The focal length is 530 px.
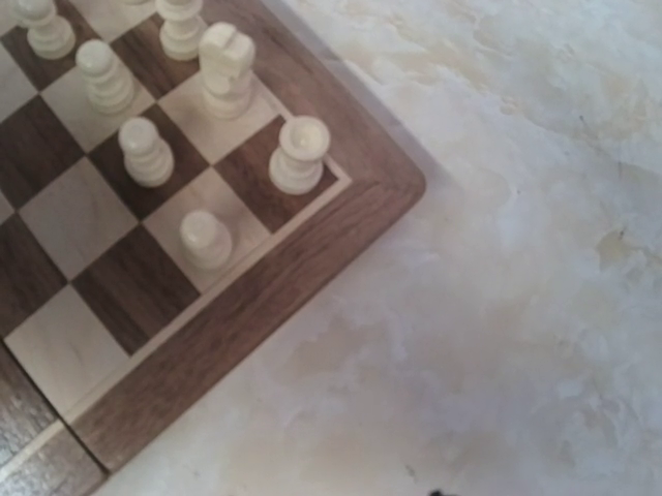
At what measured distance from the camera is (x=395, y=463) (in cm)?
18.6

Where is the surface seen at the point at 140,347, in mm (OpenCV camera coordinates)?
(-57, 31, 156)

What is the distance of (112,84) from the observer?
15.6 cm

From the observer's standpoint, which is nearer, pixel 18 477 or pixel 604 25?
pixel 18 477

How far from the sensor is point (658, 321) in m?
0.214

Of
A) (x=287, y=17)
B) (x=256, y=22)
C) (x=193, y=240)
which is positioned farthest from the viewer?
(x=287, y=17)

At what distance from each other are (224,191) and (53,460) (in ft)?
0.332

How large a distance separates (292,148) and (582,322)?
5.75 inches

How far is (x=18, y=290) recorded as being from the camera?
0.502 ft

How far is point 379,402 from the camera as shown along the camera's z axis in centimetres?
19.0

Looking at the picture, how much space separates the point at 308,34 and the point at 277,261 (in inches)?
4.14

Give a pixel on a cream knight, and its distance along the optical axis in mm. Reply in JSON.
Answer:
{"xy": [228, 67], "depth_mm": 146}

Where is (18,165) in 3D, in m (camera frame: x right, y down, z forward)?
(-0.103, -0.027, 0.160)

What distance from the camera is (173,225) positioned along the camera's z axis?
16.5 centimetres

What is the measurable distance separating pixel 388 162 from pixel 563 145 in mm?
96

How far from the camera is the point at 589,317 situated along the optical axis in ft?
0.685

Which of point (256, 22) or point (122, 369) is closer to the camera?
point (122, 369)

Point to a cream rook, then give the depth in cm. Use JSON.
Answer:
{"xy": [300, 153], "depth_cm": 14.4}

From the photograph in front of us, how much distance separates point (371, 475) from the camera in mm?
184
